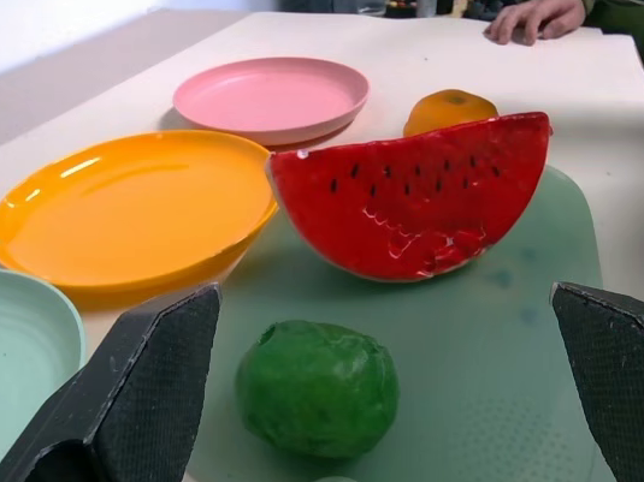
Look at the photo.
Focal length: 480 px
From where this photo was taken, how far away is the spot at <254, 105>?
about 487 millimeters

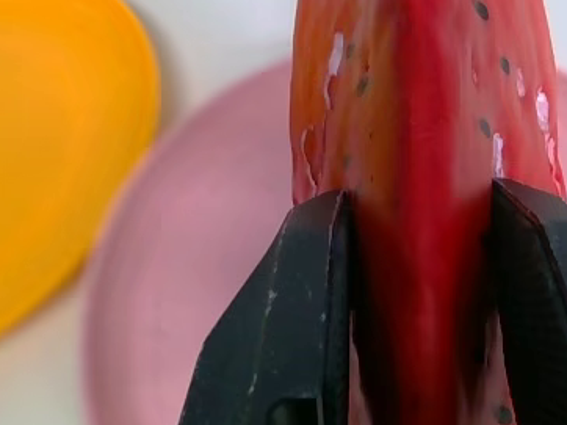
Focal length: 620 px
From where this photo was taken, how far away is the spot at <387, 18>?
about 83 millimeters

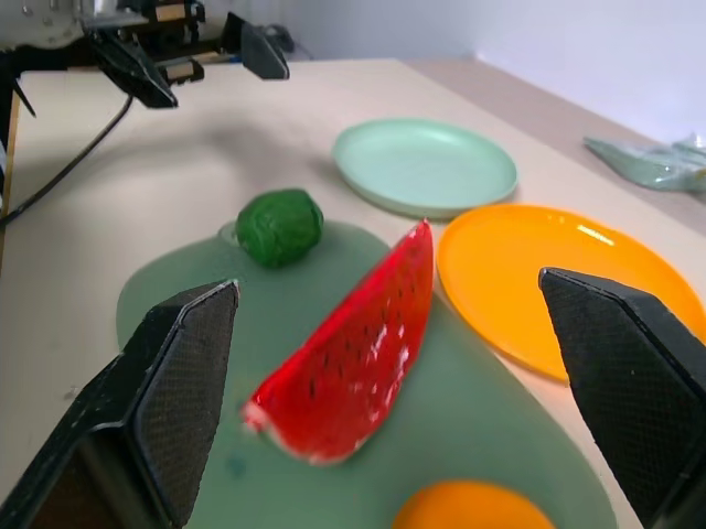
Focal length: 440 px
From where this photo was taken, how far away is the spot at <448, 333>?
about 300 millimeters

